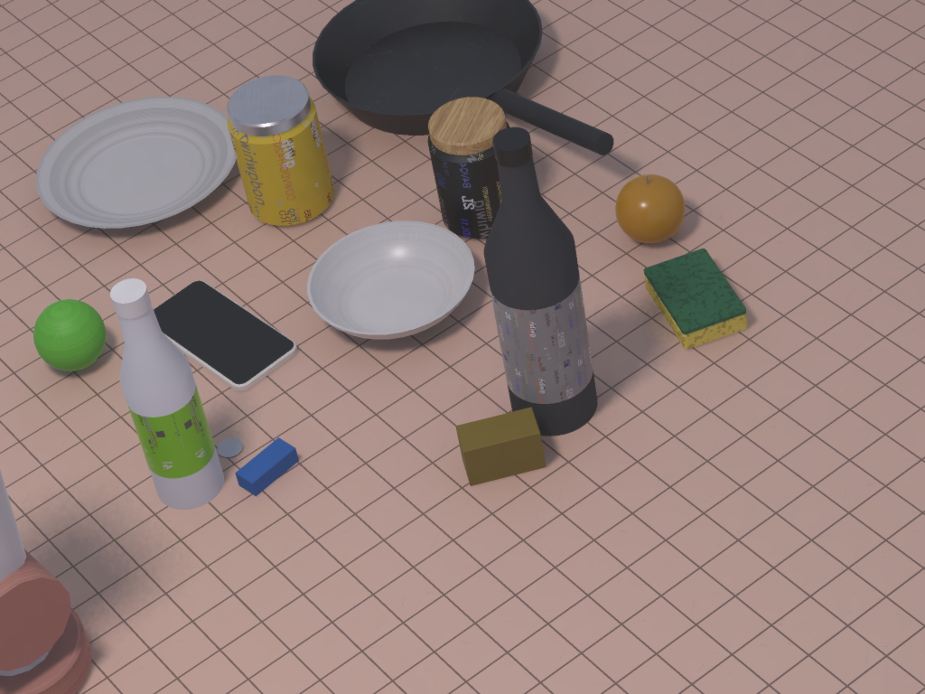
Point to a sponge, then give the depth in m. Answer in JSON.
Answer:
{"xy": [696, 298], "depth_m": 2.105}

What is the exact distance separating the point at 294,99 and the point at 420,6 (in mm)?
321

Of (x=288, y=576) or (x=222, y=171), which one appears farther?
(x=222, y=171)

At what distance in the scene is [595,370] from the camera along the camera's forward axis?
2.094 meters

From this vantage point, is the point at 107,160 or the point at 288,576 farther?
the point at 107,160

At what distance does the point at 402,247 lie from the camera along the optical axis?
222.8 centimetres

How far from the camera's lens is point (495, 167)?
7.180 ft

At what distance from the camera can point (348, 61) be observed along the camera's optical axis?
2471 mm

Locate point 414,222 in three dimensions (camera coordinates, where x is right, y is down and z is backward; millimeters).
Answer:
(-46, -118, -2223)

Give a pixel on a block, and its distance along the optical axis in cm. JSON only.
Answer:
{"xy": [266, 466], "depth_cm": 203.8}

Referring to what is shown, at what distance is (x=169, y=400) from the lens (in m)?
1.953

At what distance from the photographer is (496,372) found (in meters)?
2.109

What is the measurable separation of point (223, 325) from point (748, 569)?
1.898 feet

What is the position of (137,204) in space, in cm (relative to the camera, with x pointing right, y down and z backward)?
(-32.6, -14.3, -235.3)

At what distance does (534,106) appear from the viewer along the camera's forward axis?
2.293 m

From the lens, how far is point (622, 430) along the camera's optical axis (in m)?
2.034

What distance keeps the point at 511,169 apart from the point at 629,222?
0.330m

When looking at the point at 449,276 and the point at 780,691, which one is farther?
the point at 449,276

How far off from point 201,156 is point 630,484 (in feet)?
2.148
